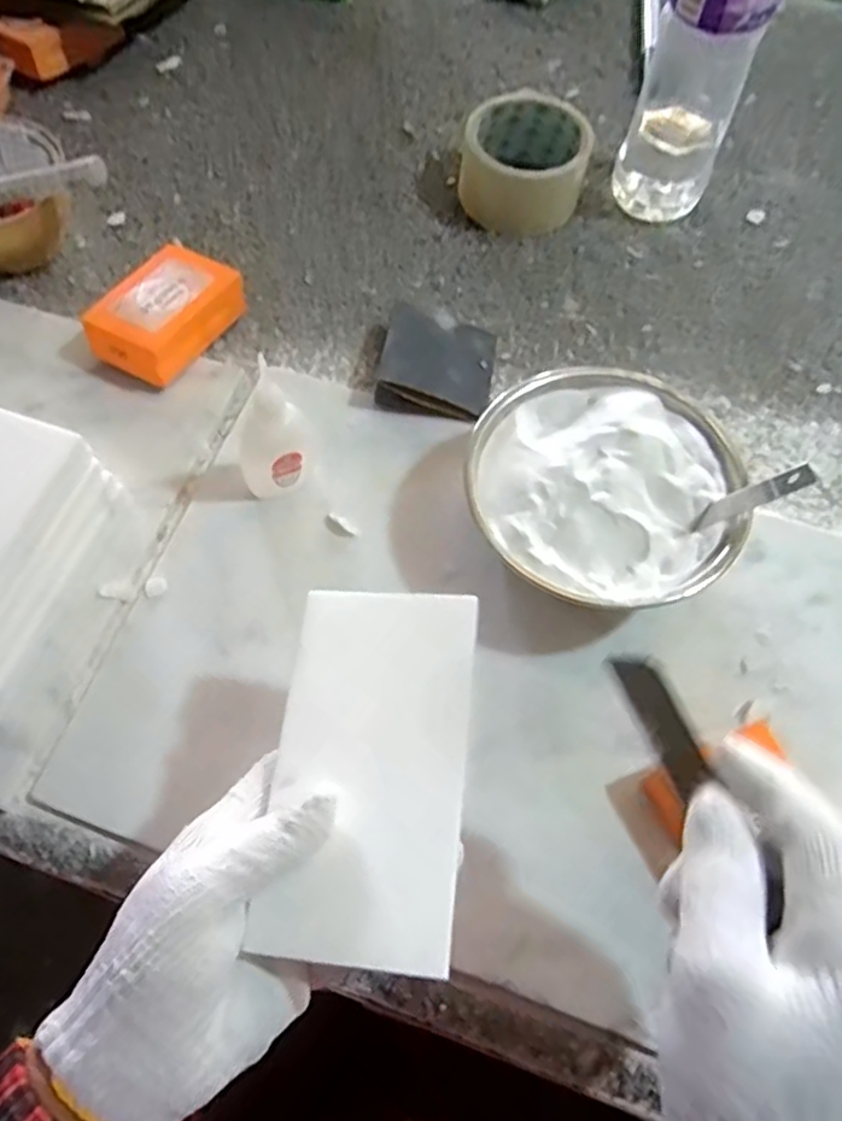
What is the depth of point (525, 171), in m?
0.53
